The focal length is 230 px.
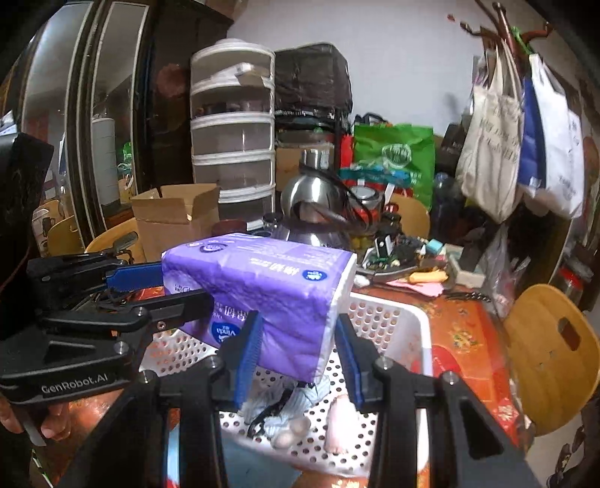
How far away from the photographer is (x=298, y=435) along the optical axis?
0.626ft

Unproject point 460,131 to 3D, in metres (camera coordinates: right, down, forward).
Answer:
(0.857, -0.660, 0.846)

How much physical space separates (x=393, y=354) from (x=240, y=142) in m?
0.553

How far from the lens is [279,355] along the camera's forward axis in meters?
0.122

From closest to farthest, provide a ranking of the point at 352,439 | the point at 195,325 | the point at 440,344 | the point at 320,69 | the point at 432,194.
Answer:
1. the point at 195,325
2. the point at 352,439
3. the point at 440,344
4. the point at 320,69
5. the point at 432,194

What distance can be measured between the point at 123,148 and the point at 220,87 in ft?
5.941

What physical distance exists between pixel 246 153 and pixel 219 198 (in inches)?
5.18

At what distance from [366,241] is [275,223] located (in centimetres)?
22.9

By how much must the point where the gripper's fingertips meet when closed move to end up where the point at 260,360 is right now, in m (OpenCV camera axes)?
(-0.023, 0.027, 0.002)

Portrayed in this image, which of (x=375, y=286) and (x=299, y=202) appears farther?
(x=375, y=286)

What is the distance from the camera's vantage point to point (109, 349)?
6.2 centimetres

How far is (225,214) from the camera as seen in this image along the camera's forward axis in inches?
22.58

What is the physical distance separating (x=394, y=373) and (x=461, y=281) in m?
0.581

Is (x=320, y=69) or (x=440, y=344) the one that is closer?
(x=440, y=344)

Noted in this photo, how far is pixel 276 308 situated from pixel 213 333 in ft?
0.202

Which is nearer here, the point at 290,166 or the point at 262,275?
the point at 262,275

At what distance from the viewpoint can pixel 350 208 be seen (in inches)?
15.49

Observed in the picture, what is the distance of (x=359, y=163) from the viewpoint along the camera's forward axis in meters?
0.927

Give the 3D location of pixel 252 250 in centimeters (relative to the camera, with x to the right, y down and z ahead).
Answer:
(-2.7, -0.4, 13.9)

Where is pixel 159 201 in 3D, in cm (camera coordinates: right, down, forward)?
(-30.5, -12.5, 43.6)

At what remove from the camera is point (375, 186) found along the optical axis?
92.6cm

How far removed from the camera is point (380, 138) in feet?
2.826

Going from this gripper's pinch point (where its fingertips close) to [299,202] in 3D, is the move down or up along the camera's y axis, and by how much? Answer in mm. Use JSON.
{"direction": "up", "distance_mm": 130}

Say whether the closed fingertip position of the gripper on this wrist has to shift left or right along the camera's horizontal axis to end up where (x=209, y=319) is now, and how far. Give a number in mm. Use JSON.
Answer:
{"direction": "left", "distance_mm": 59}

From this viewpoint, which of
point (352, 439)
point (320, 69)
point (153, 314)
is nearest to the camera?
point (153, 314)

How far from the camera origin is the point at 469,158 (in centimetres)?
50.9

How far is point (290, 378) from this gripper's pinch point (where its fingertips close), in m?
0.160
